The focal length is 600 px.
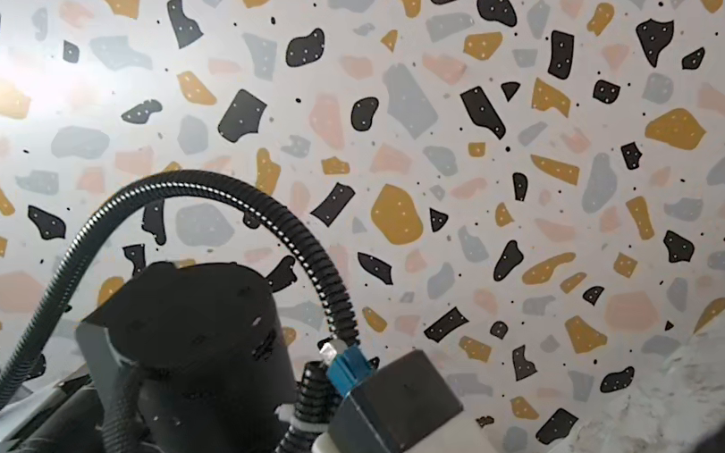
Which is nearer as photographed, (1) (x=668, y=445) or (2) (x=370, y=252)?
(1) (x=668, y=445)

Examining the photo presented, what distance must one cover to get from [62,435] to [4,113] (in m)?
0.529

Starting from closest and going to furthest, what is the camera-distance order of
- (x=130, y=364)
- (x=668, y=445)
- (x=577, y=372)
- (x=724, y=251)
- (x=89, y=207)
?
(x=130, y=364), (x=668, y=445), (x=724, y=251), (x=577, y=372), (x=89, y=207)

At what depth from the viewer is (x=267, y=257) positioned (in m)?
0.758

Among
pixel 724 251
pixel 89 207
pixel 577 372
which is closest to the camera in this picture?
pixel 724 251

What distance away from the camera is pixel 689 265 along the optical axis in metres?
0.625

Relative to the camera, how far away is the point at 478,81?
63.5 centimetres

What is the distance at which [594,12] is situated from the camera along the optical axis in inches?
22.88

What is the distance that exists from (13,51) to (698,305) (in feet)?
2.546

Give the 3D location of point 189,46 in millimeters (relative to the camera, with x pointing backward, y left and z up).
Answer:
(-709, 160, 170)

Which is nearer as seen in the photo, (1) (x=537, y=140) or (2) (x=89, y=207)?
(1) (x=537, y=140)

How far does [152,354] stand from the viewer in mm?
251

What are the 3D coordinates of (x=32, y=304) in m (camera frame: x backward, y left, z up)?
(-0.842, 0.358, -0.089)

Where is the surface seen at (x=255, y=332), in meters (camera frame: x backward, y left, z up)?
(-0.261, 0.038, -0.040)

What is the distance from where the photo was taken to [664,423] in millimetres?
519

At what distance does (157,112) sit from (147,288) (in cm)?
49.7

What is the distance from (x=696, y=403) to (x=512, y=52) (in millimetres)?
380

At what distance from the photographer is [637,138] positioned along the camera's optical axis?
602 millimetres

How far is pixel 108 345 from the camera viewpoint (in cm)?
26.0

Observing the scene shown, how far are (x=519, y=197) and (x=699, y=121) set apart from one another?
0.693 feet

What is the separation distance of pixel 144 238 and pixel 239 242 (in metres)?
0.105

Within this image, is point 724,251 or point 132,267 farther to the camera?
point 132,267

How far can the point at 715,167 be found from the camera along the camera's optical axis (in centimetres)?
58.6
